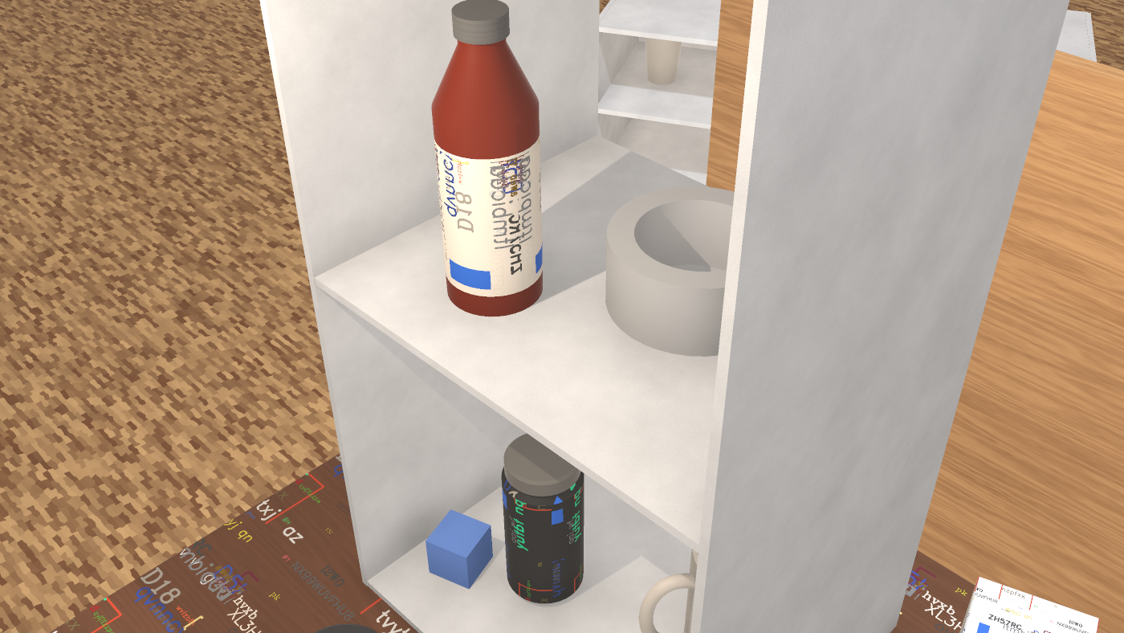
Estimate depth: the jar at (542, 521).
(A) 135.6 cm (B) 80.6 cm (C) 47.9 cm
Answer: B
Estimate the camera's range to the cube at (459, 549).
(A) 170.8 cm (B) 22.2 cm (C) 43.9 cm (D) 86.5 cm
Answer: D
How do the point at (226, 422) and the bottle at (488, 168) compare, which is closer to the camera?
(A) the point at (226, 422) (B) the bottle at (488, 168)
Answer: B
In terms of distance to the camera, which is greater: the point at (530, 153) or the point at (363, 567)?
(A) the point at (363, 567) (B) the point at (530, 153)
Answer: A
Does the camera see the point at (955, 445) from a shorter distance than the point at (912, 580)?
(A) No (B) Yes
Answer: A
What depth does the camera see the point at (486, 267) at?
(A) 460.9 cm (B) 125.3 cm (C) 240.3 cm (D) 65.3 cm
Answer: D
